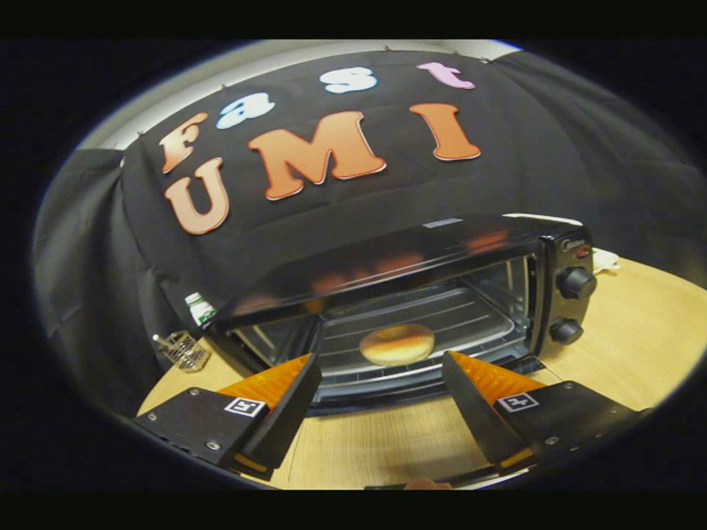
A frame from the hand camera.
Query: Need depth of the spot at pixel [441, 391] from the camera.
[A] 95.2 cm
[B] 44.6 cm
[C] 20.9 cm
[D] 203.1 cm
Result: C
Query: Tell me if the spot at pixel [257, 126] is nearer to the camera than 31 cm.
[A] Yes
[B] No
Result: B
Query: Estimate the camera's range to the spot at pixel [247, 154].
[A] 17.4 cm
[B] 148.6 cm
[C] 35.6 cm
[D] 72.7 cm
Result: D
